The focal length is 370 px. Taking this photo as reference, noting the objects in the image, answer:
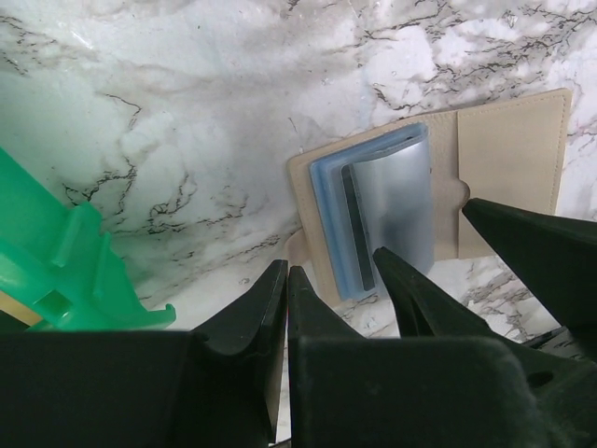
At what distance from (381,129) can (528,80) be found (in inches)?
4.30

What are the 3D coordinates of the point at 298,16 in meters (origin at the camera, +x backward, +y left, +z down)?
(-0.167, 0.001, -0.098)

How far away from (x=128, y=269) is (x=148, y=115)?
0.253 ft

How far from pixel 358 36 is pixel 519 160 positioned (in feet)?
0.378

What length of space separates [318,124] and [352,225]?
5.9 cm

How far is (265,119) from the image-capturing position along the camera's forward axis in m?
0.180

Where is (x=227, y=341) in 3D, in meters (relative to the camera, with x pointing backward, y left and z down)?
(-0.073, 0.015, 0.022)

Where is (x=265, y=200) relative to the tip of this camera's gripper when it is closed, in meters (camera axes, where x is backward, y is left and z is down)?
(-0.047, 0.013, -0.034)

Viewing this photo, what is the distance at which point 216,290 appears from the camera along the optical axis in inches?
8.16

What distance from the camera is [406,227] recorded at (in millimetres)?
207

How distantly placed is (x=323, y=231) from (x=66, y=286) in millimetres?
139

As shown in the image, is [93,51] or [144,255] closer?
[93,51]

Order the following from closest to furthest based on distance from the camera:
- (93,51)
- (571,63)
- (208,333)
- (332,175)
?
(208,333) → (93,51) → (332,175) → (571,63)

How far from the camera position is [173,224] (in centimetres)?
18.4

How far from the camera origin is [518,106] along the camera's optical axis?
195 millimetres

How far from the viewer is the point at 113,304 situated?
0.430 feet

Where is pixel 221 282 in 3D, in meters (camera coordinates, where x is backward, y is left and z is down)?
(-0.206, 0.045, 0.030)

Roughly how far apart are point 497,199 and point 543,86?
3.30 inches

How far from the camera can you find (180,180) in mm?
176

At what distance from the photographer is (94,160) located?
0.160m

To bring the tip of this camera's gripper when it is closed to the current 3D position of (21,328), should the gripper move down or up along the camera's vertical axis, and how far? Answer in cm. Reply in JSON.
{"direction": "down", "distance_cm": 2.8}

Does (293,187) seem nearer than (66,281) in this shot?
No

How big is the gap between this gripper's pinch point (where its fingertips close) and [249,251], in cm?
6.1

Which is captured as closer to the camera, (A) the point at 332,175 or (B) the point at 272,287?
(B) the point at 272,287

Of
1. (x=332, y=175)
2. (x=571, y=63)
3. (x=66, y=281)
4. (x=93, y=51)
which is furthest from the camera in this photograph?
(x=571, y=63)

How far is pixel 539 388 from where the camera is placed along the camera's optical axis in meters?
0.088

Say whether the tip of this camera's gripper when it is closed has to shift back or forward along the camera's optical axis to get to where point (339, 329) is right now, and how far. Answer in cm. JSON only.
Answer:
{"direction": "back", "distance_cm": 6.7}
